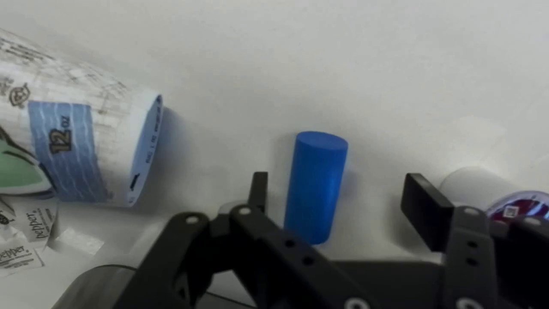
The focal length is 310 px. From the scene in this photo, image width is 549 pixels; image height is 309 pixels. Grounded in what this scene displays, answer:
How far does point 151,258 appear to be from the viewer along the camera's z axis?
93 millimetres

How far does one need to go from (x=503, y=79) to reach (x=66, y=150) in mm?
222

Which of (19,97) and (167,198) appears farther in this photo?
(167,198)

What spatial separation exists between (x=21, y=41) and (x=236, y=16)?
0.319 ft

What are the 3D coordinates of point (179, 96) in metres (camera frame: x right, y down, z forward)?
(-0.056, -0.034, 0.183)

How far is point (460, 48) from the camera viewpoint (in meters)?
0.172

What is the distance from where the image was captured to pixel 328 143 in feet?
0.565

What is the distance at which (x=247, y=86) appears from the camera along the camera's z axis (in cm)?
18.0

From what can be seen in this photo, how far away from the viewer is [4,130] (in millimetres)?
119

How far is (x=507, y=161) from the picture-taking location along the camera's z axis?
0.644ft

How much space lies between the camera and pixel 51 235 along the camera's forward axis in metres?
0.218

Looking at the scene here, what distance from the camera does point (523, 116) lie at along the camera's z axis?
18.6cm

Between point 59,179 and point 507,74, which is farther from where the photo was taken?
point 507,74

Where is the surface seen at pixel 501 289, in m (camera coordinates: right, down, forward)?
(0.083, 0.049, 0.116)

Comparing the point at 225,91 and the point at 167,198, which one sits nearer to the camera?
the point at 225,91

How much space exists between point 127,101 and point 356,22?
0.121m

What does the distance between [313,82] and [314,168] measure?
0.050 m

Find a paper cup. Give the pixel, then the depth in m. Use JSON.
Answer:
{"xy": [82, 133], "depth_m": 0.127}
